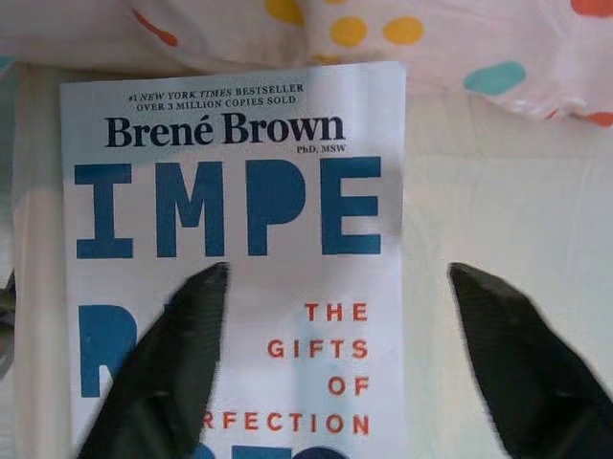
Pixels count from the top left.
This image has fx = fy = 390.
Question: What's the distance from my viewpoint to the surface at (348, 144) in inches?
Answer: About 6.3 inches

Question: distance the surface at (262, 17) and the book seen at (235, 240)
Measure in inches.
Answer: About 3.3 inches

Question: Depth estimate for the book seen at (235, 240), please. Measure in inches.
Answer: About 6.4 inches

